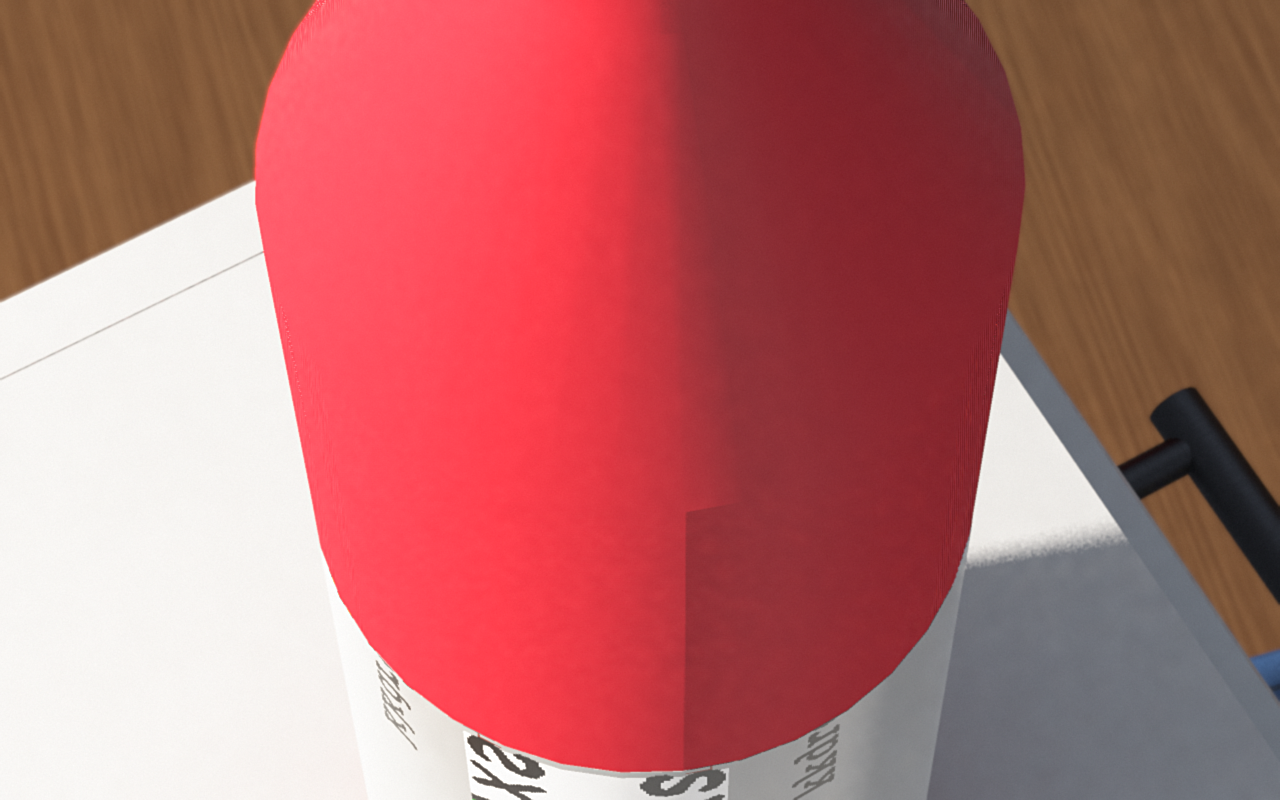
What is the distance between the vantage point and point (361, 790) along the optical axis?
2.142ft

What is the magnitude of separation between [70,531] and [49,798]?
50 mm

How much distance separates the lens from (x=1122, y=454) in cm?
207.2

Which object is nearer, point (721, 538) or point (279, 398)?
point (721, 538)

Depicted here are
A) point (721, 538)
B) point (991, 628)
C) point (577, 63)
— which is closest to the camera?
point (577, 63)

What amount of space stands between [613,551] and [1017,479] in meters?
0.260

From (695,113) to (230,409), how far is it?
307 mm

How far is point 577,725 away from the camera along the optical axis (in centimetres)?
47.6

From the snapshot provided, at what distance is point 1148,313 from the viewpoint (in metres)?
2.110

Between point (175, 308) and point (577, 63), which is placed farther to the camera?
point (175, 308)

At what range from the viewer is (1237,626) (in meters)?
2.026

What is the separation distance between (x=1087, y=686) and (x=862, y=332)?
25.8cm

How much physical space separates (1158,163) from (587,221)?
1.783m

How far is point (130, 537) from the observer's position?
67.5 centimetres

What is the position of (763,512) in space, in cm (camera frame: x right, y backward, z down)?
(1.4, -42.4, 1.2)

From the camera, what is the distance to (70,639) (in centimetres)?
66.6

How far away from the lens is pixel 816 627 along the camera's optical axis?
461mm

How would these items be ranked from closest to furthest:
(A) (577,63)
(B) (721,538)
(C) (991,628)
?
(A) (577,63)
(B) (721,538)
(C) (991,628)

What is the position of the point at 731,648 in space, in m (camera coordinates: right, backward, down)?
(0.011, -0.456, 0.029)

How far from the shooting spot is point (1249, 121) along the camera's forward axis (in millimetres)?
2165

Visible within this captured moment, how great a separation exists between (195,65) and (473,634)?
5.753 feet

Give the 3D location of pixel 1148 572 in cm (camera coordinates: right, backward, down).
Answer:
(8.9, -67.0, 3.0)
